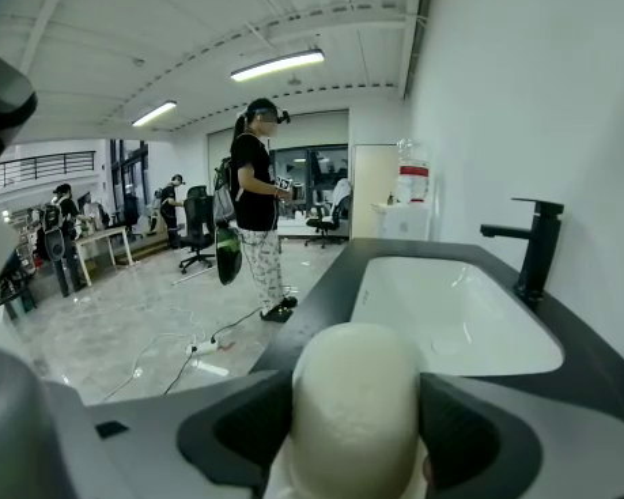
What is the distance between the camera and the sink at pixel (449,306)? Around 16.5 in.
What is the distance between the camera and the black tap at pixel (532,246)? Around 9.2 in.
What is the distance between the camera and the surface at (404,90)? Around 102.8 in.
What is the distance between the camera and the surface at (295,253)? Around 126.9 in.
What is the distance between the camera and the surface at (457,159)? Around 31.1 in.
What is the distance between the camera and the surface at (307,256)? Around 120.5 in.
